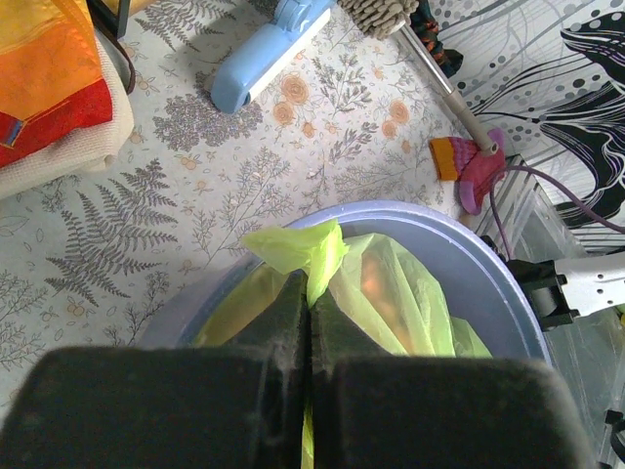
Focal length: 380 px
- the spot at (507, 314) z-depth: 22.8 centimetres
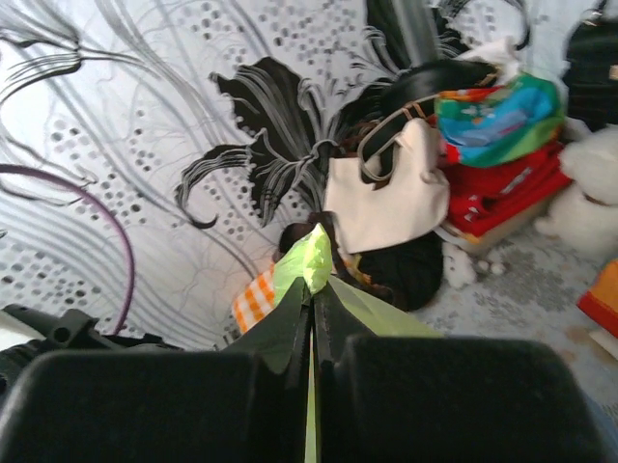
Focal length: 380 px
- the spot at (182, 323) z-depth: 84.9 centimetres
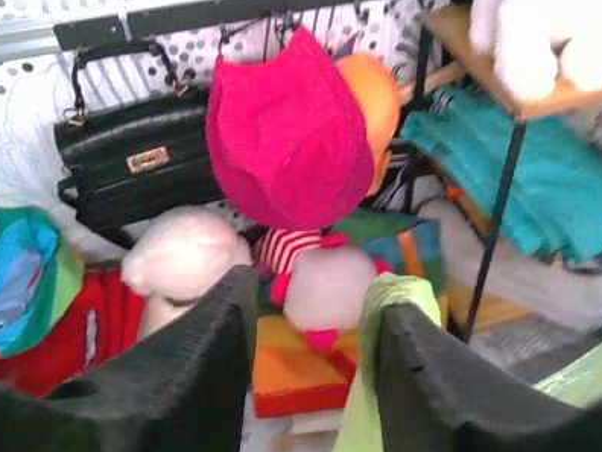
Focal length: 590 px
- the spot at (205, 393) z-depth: 9.0 centimetres
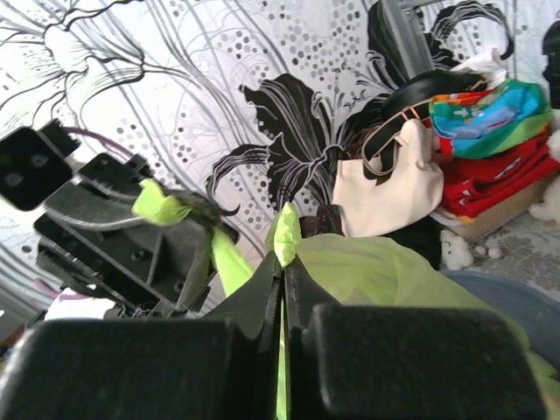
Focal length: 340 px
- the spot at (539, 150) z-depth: 59.4 centimetres
